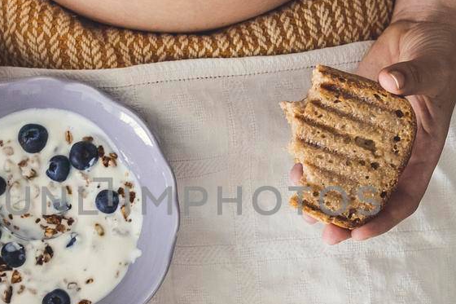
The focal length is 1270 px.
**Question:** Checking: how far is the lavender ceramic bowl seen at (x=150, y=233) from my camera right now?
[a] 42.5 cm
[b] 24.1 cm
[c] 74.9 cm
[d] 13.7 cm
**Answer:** c

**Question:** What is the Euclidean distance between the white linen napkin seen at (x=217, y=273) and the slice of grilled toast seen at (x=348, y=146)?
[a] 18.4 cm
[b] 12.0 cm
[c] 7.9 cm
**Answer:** b

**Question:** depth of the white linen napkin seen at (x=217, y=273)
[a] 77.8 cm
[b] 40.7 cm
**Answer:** a

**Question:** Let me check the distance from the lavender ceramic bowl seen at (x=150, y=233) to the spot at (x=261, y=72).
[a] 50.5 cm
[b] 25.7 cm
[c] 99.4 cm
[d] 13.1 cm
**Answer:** d

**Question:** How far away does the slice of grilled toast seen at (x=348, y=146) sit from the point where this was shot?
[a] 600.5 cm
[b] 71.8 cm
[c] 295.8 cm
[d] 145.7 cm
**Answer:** b

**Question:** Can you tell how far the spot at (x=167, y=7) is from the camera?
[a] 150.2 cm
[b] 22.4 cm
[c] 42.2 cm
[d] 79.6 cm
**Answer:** d

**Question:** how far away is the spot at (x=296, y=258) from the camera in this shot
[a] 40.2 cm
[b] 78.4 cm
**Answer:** b

